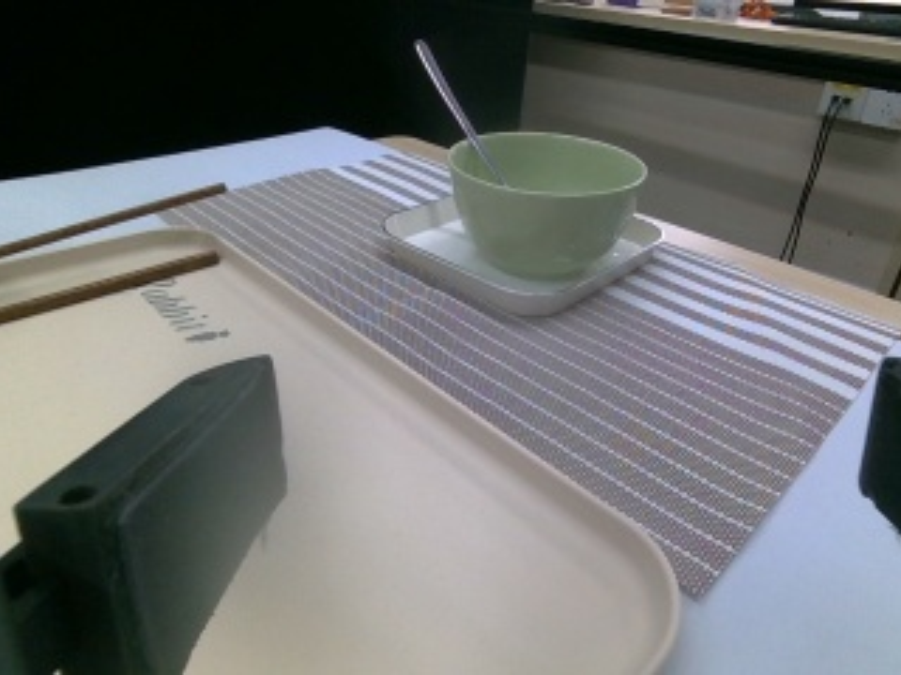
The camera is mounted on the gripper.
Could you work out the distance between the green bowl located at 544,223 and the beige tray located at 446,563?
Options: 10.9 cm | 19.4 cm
19.4 cm
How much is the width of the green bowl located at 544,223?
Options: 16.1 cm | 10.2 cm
10.2 cm
